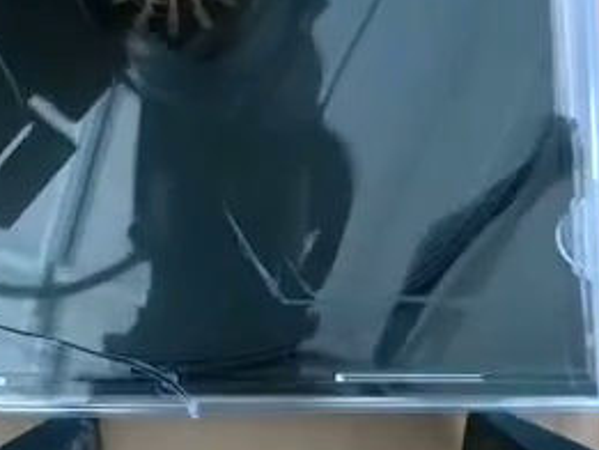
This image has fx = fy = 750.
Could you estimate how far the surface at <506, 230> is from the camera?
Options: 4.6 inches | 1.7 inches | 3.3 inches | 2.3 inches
4.6 inches
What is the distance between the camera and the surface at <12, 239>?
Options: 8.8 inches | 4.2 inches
4.2 inches
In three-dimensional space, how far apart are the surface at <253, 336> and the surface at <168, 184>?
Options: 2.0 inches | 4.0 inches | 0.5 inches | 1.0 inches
1.0 inches
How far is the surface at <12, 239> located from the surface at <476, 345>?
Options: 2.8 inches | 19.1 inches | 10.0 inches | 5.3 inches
2.8 inches
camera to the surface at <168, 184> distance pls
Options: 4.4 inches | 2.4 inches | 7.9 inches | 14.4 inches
4.4 inches
